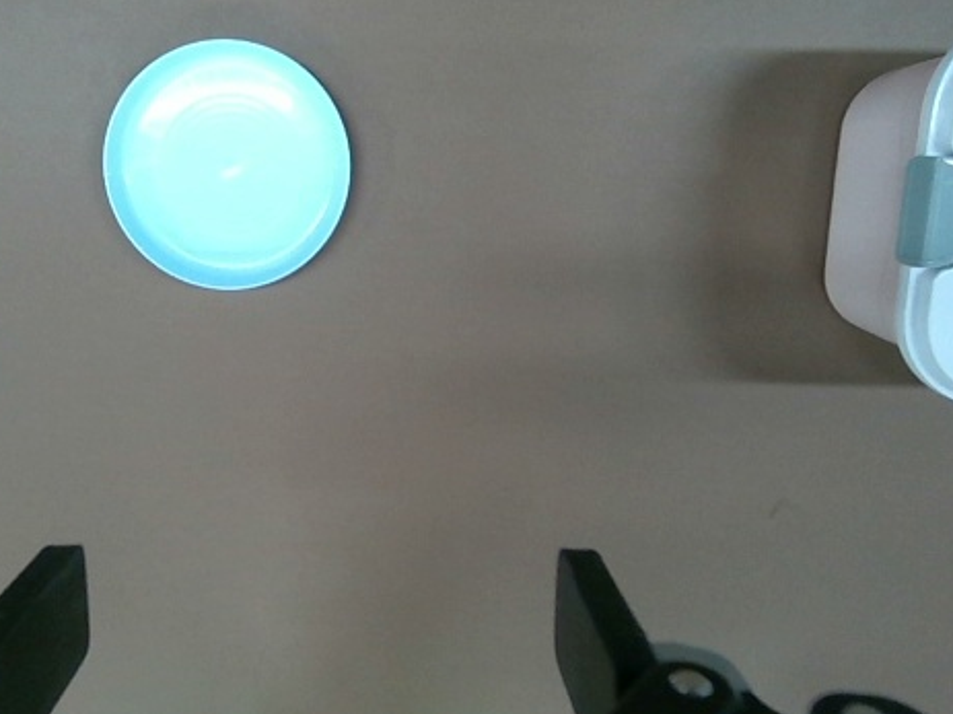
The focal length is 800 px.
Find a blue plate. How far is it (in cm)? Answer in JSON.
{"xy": [229, 165], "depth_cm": 60.8}
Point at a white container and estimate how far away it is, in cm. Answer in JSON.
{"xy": [941, 215], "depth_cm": 46.0}
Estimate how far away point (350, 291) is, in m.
0.628
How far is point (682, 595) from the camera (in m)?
0.668
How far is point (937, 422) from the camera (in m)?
0.642
